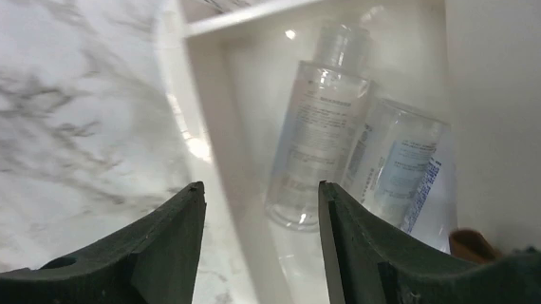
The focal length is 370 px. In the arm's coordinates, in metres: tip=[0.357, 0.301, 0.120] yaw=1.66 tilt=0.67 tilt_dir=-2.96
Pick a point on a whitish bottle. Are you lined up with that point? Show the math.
Whitish bottle: at (342, 99)
Where the gripper would land if lowered straight down: (281, 142)
Offset right in the picture ≈ 0.037 m
Offset up in the picture ≈ 0.029 m
Picture right, in the arm's axes = (cos(yaw), sin(yaw)) = (cos(1.66), sin(1.66)) = (-0.089, 0.996)
Picture up, in the arm's axes = (-sin(yaw), cos(yaw)) = (-0.996, -0.089)
Move = offset right × picture right + offset up × picture up = 0.037 × (-0.089, 0.996) + 0.029 × (-0.996, -0.089) = (-0.032, 0.034) m
New position = tip + move = (0.357, 0.301) + (-0.032, 0.034) = (0.325, 0.335) m
Length of the move = √((-0.032)² + 0.034²) = 0.047 m
Lined up (within 0.02 m)? 0.047 ≥ 0.02, so no
